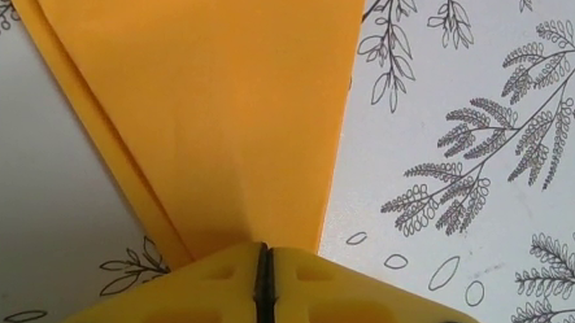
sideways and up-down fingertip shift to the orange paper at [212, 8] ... left 1.0 centimetres and up 4.3 centimetres
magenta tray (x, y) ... no magenta tray in this image
